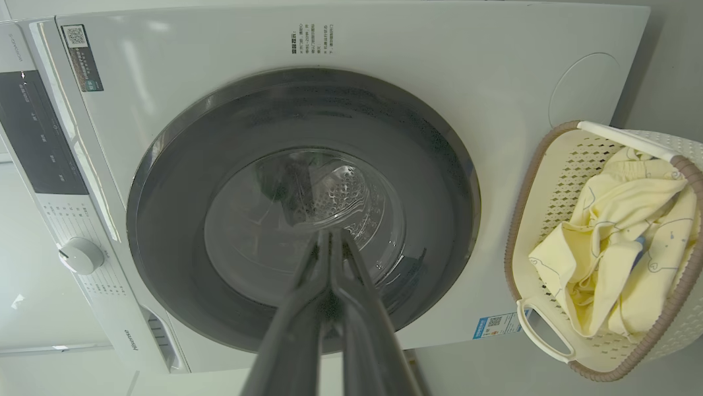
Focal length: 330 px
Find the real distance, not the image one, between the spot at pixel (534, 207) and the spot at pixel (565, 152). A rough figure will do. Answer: Approximately 91 mm.
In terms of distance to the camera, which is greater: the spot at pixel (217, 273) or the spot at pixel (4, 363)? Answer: The spot at pixel (4, 363).
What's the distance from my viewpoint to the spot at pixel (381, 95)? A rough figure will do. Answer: Approximately 351 mm.
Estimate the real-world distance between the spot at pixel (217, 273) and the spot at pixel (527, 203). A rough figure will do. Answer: Approximately 477 mm.
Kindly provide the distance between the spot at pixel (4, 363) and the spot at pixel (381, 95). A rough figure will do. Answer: Approximately 1934 mm.
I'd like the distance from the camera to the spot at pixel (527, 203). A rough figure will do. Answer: Approximately 501 mm.
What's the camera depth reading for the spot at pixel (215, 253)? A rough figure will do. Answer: Approximately 478 mm.
